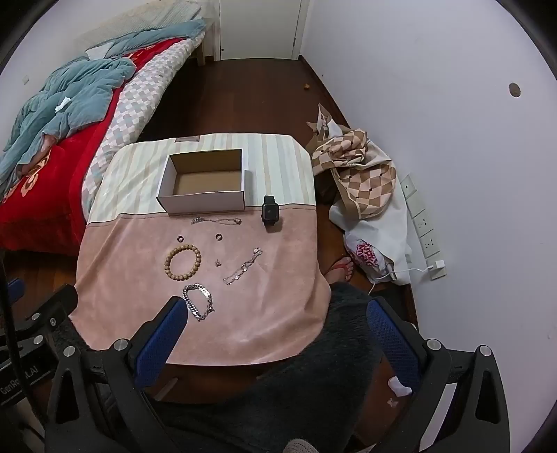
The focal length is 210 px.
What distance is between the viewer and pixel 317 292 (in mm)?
423

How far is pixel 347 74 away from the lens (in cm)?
106.8

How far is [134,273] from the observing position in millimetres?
385

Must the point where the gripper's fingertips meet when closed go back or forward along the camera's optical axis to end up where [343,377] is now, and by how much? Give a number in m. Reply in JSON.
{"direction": "forward", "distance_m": 0.141}

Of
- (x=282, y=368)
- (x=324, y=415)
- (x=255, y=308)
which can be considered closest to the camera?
(x=324, y=415)

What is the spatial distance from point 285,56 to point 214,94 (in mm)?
1157

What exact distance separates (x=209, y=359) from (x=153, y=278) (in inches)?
7.81

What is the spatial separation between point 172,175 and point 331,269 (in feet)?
2.200

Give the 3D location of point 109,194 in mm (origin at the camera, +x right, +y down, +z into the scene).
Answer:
(-452, -113, 445)

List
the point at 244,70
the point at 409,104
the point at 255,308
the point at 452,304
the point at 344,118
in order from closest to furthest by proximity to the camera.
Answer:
1. the point at 255,308
2. the point at 452,304
3. the point at 409,104
4. the point at 344,118
5. the point at 244,70

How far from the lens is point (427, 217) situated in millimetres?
704

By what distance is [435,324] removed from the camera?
649 mm

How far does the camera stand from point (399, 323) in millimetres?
79

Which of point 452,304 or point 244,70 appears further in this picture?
point 244,70

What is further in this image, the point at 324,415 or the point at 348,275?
the point at 348,275

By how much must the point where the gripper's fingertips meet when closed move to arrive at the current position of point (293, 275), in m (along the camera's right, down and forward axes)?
(0.032, 0.040, 0.294)

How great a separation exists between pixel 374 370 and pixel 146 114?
40.86 inches

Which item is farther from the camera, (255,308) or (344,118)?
(344,118)

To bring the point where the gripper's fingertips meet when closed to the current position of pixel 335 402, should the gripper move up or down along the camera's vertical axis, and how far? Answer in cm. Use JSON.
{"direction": "down", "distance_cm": 21.7}

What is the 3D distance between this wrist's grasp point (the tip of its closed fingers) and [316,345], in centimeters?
26.5

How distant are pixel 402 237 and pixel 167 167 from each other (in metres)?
0.847

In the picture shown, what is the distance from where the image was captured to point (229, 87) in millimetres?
1459

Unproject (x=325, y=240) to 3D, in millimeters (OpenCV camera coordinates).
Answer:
(220, 15, 962)

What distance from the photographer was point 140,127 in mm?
617

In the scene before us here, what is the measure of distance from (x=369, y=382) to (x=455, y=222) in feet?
2.067

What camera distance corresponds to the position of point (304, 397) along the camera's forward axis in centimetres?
26.3

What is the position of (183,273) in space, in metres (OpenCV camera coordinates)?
(-0.187, 0.074, 0.401)
